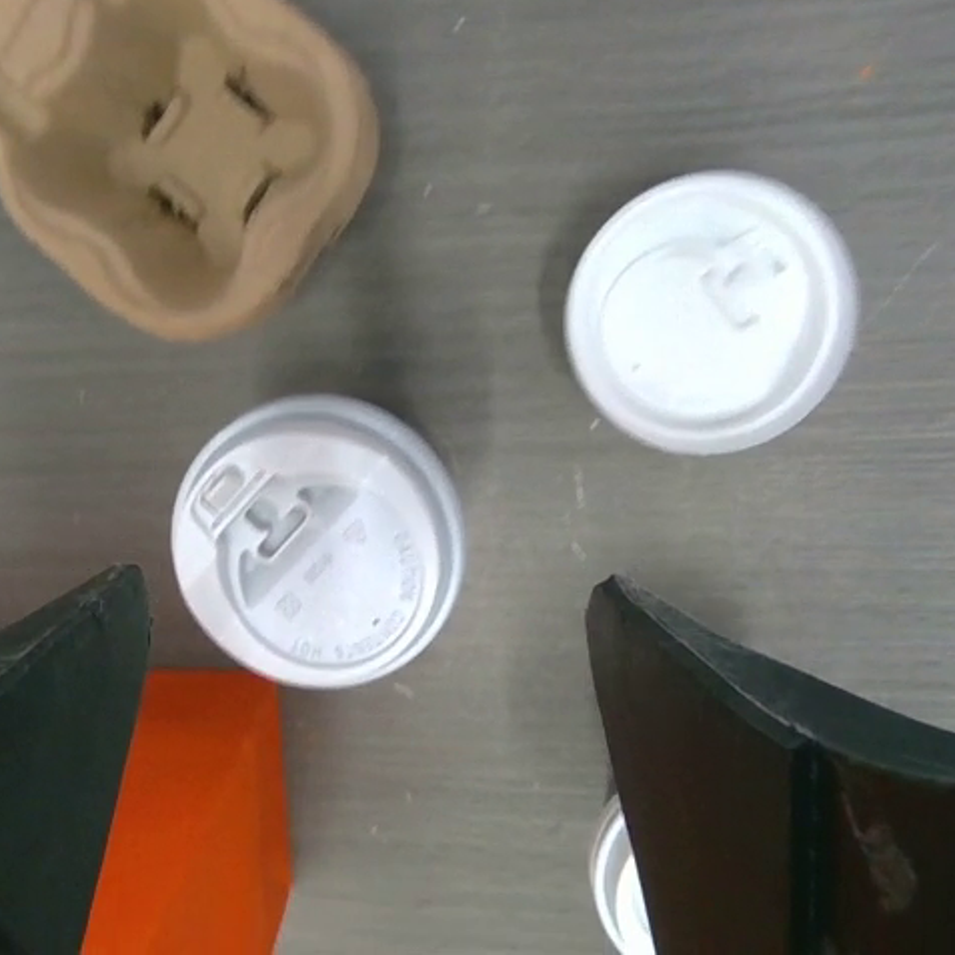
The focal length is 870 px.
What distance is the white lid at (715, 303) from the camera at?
Maybe 0.302 meters.
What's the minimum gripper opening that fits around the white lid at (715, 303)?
I'd put it at 0.093 meters.
